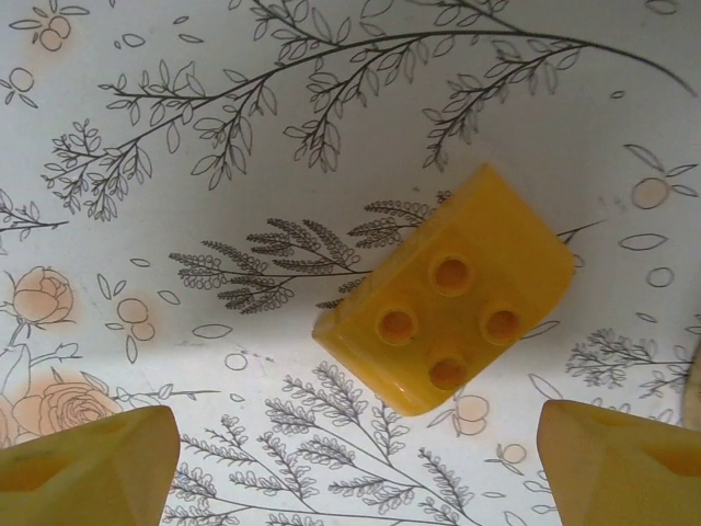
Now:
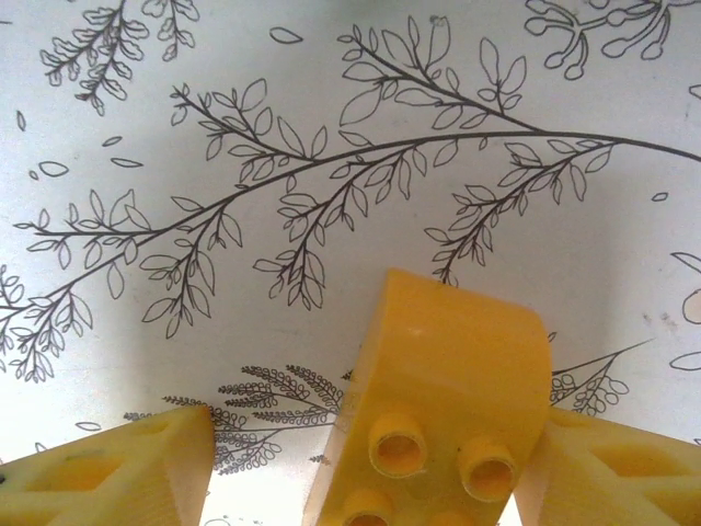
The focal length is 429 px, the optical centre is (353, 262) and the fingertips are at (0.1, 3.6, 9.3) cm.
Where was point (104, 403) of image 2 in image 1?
[154, 243]
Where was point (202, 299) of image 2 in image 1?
[240, 158]
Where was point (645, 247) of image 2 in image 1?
[603, 138]
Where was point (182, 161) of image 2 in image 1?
[234, 40]
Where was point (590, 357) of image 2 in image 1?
[554, 232]
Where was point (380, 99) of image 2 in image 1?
out of view
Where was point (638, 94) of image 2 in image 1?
[604, 4]
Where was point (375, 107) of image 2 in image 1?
[390, 4]
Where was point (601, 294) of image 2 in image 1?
[565, 176]
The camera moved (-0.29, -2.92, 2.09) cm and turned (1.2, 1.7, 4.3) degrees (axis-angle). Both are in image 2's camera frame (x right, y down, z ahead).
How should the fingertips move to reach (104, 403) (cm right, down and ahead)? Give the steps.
In image 1: (154, 243)
Lens distortion: small
With the camera's turn undone = (154, 243) rotated by (-1.2, -1.7, -4.3) degrees = (138, 267)
Disparity in y = 267 - 403 = -136 px
Pixels from centre = 267 - 262 = 5 px
Depth = (focal length * move down - pixels from centre * move ahead) / disparity = (429 * (-2.92) - 5 * 2.09) / (-136) = (-1252.68 - 10.45) / (-136) = -1263.13 / (-136) = 9.3 cm
Right of the camera = (x - centre x) * depth / focal length = (104 - 353) * 9.3 / 429 = -5.4 cm
Down from the camera = (y - centre y) * depth / focal length = (403 - 262) * 9.3 / 429 = 3.1 cm
From the fingertips = (right, down, depth) - fingertips = (-5.4, 3.1, 9.3) - (0.1, 3.6, 9.3) = (-5.5, -0.5, 0.0) cm
Between the fingers? no
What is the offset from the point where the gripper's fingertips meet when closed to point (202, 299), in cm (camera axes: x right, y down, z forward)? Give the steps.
In image 1: (240, 158)
Lens distortion: small
With the camera's turn undone = (240, 158) rotated by (-1.2, -1.7, -4.3) degrees = (220, 176)
Disparity in y = 176 - 299 = -123 px
Pixels from centre = 176 - 262 = -86 px
Depth = (focal length * move down - pixels from centre * move ahead) / disparity = (429 * (-2.92) - (-86) * 2.09) / (-123) = (-1252.68 - (-179.74)) / (-123) = -1072.94 / (-123) = 8.7 cm
Right of the camera = (x - centre x) * depth / focal length = (202 - 353) * 8.7 / 429 = -3.1 cm
Down from the camera = (y - centre y) * depth / focal length = (299 - 262) * 8.7 / 429 = 0.8 cm
From the fingertips = (right, down, depth) - fingertips = (-3.1, 0.8, 8.7) - (0.1, 3.6, 9.3) = (-3.2, -2.8, -0.6) cm
Between the fingers? no
